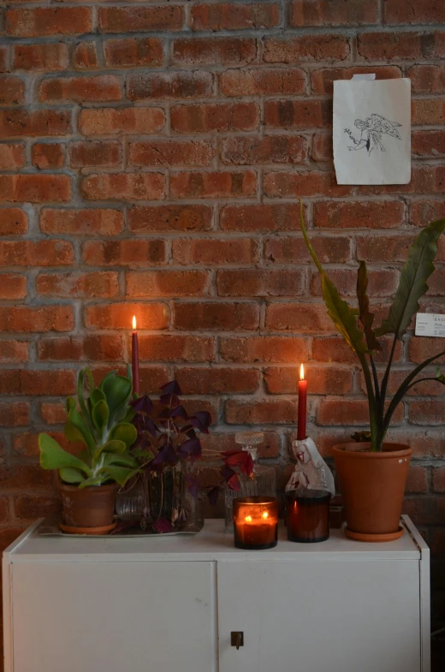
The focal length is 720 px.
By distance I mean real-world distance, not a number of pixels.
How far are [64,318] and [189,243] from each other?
38 centimetres

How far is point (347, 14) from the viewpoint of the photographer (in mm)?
1814

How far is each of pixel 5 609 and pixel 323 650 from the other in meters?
0.65

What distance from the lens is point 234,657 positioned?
1.46 meters

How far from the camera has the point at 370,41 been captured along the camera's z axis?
1813 millimetres

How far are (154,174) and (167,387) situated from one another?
0.57m

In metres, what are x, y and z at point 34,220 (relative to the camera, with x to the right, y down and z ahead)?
(-0.49, -0.30, 1.86)

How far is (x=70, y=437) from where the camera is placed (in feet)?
5.31

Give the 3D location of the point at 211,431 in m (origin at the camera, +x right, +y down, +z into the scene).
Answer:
(-0.03, 0.24, 1.83)

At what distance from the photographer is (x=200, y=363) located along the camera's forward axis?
184cm

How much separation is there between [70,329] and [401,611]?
1.03m

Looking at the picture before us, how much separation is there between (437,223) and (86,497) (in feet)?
3.18

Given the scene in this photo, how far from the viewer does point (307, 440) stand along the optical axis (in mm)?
1658

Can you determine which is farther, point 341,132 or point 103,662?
point 341,132

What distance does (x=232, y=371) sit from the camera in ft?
6.00

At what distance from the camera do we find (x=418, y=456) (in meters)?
1.80

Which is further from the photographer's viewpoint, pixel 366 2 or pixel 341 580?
pixel 366 2

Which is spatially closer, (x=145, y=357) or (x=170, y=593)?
(x=170, y=593)

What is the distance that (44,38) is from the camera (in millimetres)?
1861

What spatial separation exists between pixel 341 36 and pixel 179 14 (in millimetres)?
415

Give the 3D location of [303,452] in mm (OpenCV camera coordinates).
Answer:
(186, 268, 1655)
